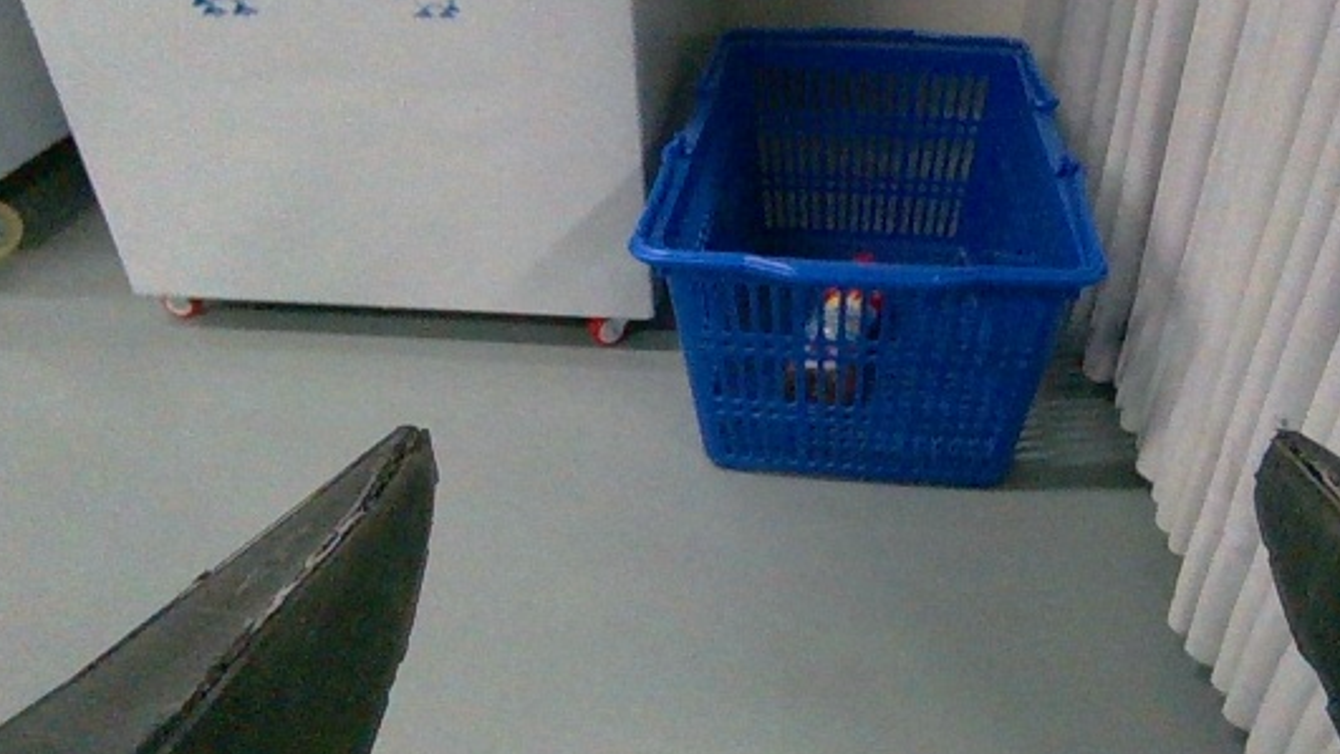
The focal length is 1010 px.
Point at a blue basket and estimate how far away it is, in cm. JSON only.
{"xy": [869, 230], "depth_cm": 113.5}
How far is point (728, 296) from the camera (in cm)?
76.2
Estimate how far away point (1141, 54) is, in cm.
78.7
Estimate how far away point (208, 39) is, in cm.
80.9
